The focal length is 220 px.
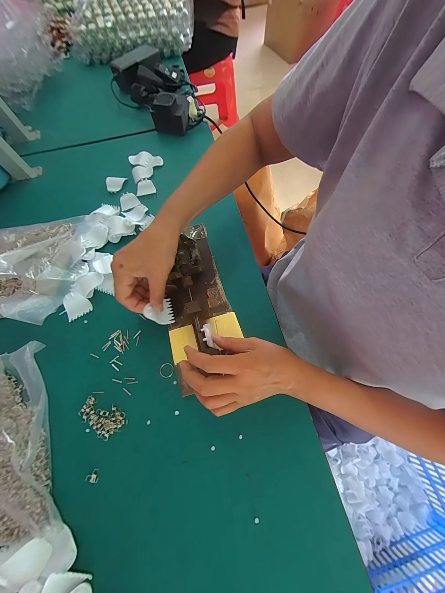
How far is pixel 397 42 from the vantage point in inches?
6.14

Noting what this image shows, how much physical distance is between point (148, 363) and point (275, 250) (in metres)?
0.765

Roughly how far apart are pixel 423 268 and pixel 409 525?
3.518 ft

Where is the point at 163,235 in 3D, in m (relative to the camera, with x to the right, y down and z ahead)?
(-0.076, -0.080, 0.289)

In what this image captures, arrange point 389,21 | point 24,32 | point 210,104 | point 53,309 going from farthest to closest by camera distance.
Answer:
point 210,104, point 24,32, point 53,309, point 389,21

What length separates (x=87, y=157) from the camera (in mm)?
525

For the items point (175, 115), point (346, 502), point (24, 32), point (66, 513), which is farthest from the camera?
point (346, 502)

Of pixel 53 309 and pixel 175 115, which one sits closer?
pixel 53 309

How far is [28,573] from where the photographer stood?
0.822 ft

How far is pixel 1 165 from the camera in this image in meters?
0.461

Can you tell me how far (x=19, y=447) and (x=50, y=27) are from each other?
1.109 metres

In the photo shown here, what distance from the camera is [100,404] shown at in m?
0.323

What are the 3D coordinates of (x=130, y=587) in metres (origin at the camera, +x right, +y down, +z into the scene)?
(-0.106, 0.337, 0.265)

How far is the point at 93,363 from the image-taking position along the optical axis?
0.347 metres

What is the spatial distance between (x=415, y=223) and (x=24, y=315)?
46.5 centimetres

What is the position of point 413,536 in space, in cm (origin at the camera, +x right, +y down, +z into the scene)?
(62.0, 77.3, 69.7)

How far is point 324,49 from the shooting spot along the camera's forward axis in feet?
0.696

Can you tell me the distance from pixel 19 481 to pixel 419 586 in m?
0.993

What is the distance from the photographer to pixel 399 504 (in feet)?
2.416

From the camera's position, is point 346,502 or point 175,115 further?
point 346,502

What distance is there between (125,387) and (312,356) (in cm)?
30.5

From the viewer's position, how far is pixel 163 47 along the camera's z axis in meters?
0.636

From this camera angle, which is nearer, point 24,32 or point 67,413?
point 67,413
